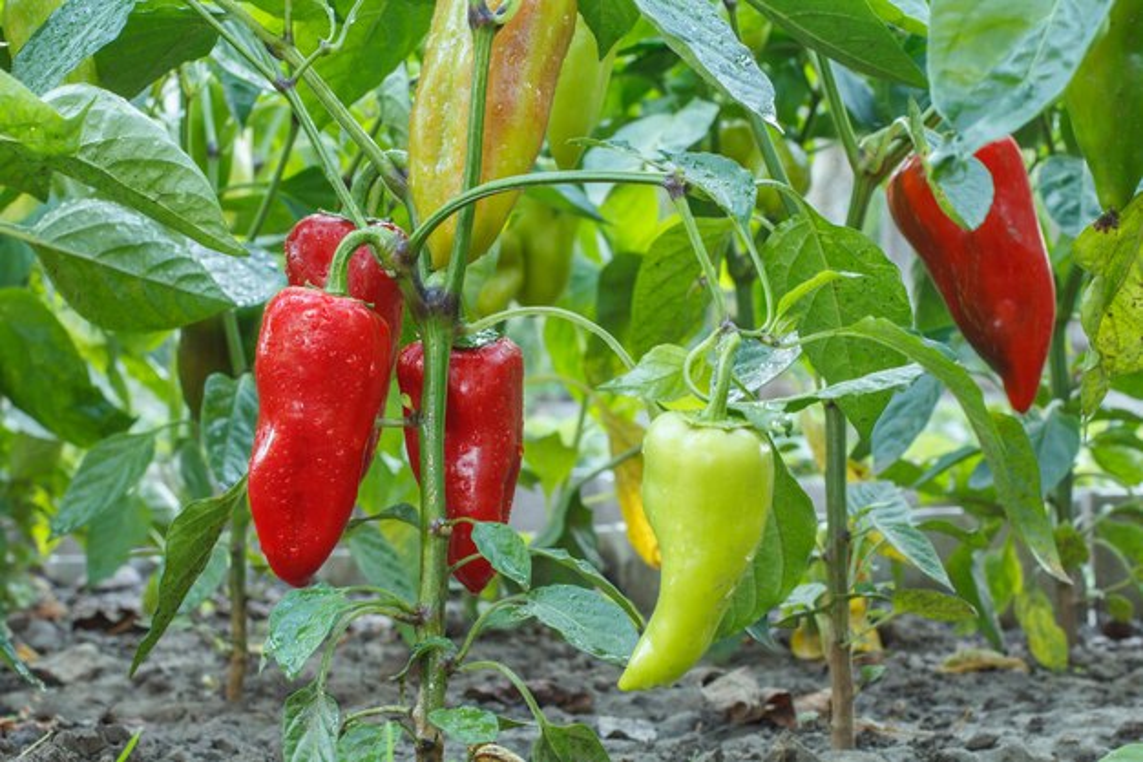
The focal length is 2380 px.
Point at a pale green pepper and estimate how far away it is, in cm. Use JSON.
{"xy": [696, 534], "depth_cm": 86.1}
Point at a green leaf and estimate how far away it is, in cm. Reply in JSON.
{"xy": [992, 439], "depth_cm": 91.9}
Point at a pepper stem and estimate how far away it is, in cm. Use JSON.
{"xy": [837, 578], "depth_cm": 115.4}
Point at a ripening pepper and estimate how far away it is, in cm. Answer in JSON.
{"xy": [314, 423], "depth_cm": 93.1}
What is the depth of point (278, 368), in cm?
93.3
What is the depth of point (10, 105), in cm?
86.8
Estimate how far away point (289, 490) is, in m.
0.933
